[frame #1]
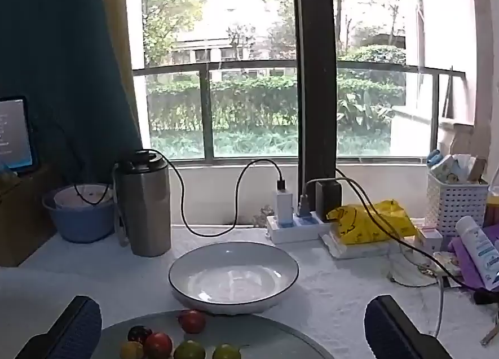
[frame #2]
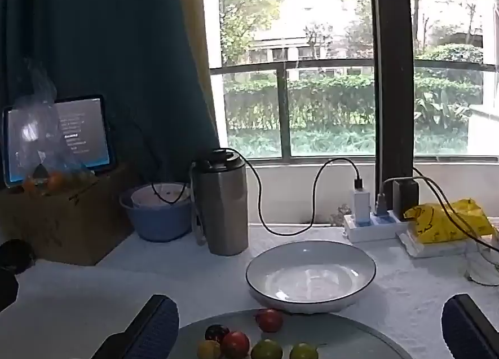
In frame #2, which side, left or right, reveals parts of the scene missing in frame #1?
Left

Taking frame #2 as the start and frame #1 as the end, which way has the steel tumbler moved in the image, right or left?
Left

